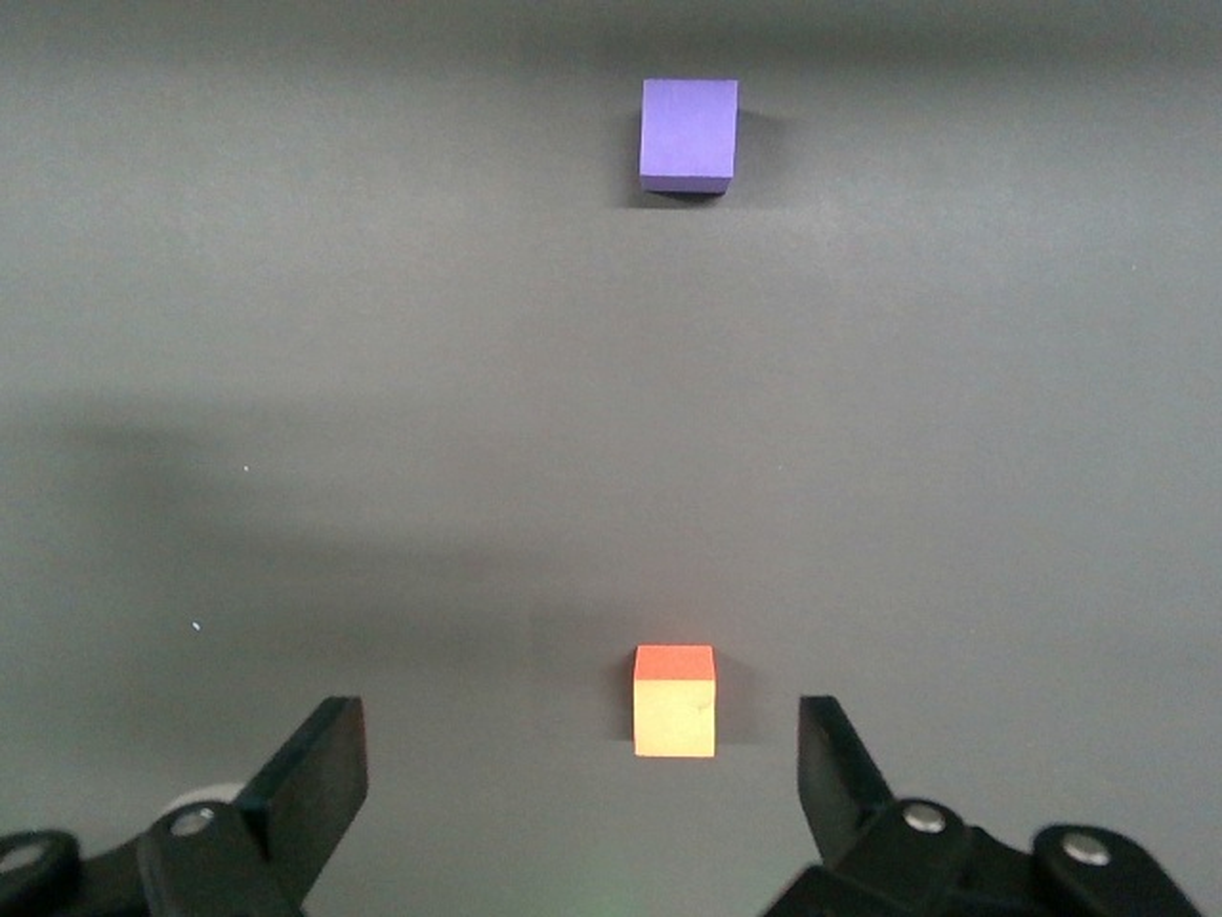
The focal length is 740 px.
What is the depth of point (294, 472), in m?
0.60
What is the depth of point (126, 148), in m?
0.56
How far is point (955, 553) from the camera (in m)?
0.57
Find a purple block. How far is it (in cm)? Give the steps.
Location: (690, 115)
Opposite edges: (642, 134), (734, 137)
Apparent size = sqrt((734 - 642)**2 + (137 - 134)**2) = 92 px
Physical size ~ 5.9 cm
Depth = focal length * physical size / apparent size = 740 * 5.9 / 92 = 47.5 cm
